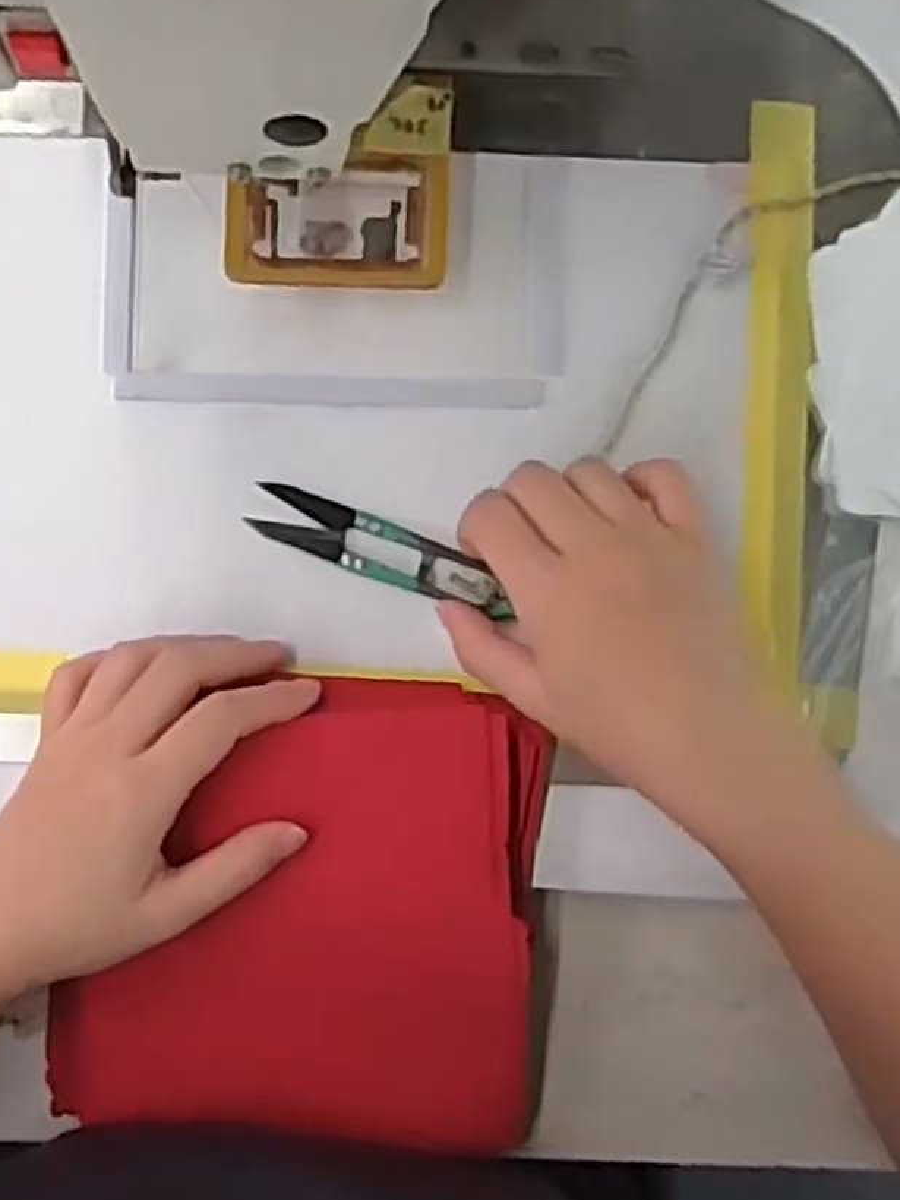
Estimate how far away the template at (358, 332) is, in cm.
40.6
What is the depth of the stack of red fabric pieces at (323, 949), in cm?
39.8
